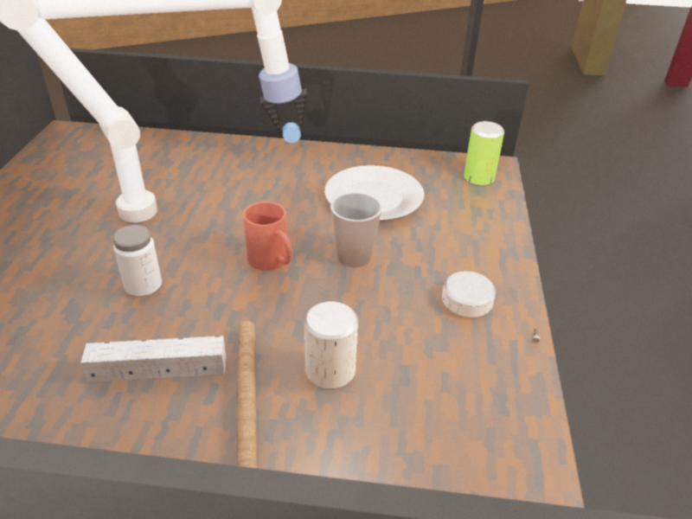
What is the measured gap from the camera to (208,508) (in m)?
0.39

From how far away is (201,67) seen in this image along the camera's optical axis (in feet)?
4.97

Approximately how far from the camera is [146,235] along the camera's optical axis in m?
1.00

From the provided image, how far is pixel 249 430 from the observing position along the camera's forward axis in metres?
0.82

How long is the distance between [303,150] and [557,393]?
81.2 cm

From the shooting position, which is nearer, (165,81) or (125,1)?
(125,1)

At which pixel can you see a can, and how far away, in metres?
(330, 344), 0.840 metres

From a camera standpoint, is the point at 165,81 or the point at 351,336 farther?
the point at 165,81

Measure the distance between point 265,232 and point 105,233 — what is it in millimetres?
343

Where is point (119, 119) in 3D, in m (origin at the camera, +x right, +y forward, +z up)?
(-0.393, 1.082, 0.243)

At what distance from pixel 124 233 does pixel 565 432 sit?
0.73 metres

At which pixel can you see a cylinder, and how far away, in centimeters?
[291,132], 130.4 centimeters

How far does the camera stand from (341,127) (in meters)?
1.57

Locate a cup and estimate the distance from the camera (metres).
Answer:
[354, 232], 1.057 metres

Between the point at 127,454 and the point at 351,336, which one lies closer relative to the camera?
the point at 127,454

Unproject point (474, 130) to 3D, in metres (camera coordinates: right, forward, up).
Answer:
(0.265, 1.286, 0.267)

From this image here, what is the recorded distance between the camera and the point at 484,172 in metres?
1.32

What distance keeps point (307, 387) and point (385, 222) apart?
436 millimetres

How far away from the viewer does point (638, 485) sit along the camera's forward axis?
5.409 feet

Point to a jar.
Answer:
(137, 260)

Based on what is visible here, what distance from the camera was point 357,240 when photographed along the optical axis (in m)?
1.07
